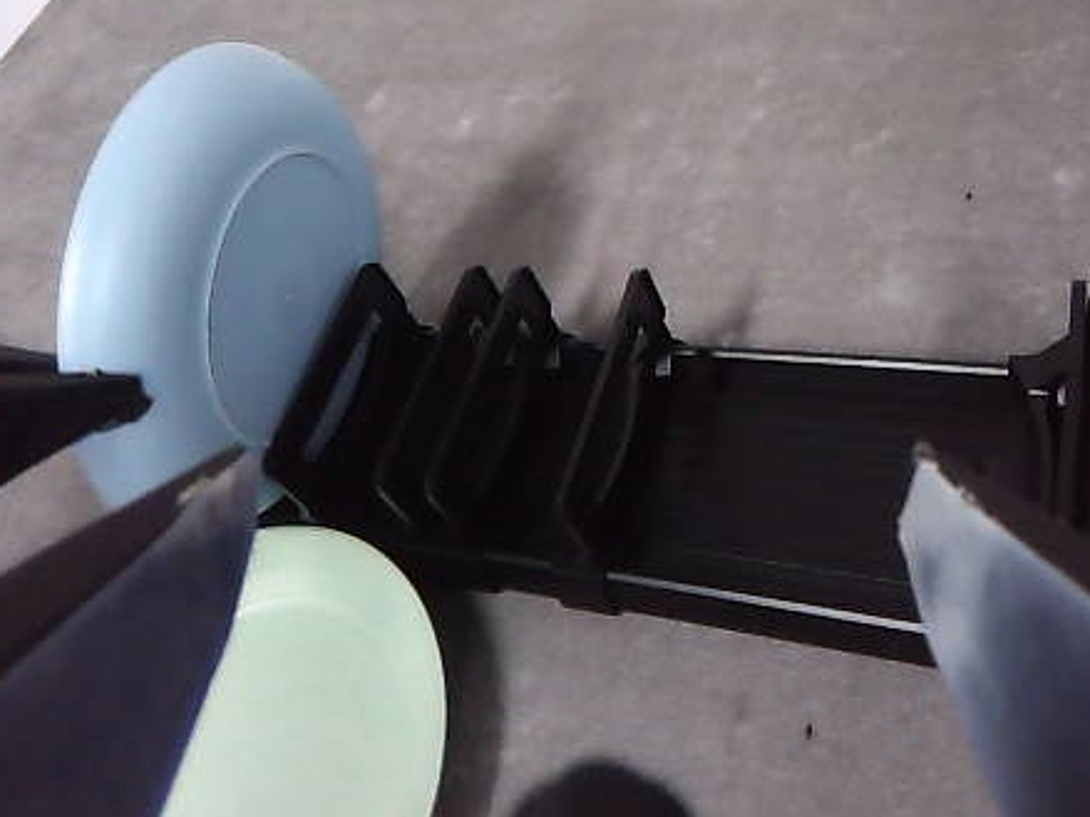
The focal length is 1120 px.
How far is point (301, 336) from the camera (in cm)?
46.3
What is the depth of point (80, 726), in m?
0.091
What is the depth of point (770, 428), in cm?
45.2
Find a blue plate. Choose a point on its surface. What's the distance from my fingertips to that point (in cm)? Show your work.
Where the fingertips would meet: pixel (582, 475), depth ~ 13.4 cm
Blue plate: pixel (224, 219), depth ~ 39.7 cm
Ahead = object depth - fingertip depth = 39.7 - 13.4 = 26.3 cm
Right of the fingertips ~ -12.7 cm
Down from the fingertips ~ -4.0 cm
Total distance = sqrt(ahead**2 + right**2 + down**2) = sqrt(26.3**2 + (-12.7)**2 + (-4.0)**2) = 29.5 cm
